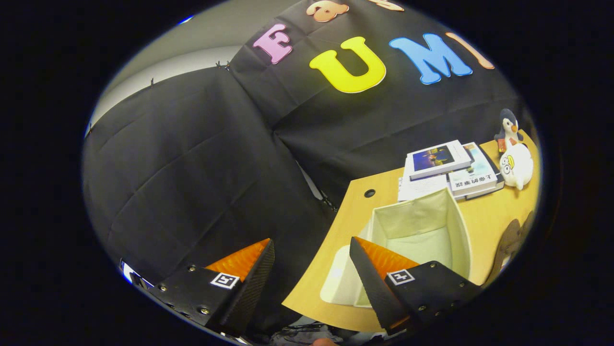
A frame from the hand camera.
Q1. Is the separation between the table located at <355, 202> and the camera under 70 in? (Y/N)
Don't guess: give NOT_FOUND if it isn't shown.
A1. Y.

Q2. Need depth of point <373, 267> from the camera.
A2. 3.4 in.

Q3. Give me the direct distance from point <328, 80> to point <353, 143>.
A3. 16.1 in.

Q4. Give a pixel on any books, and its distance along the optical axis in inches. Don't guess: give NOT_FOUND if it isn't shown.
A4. <446, 168>, 14.5 in

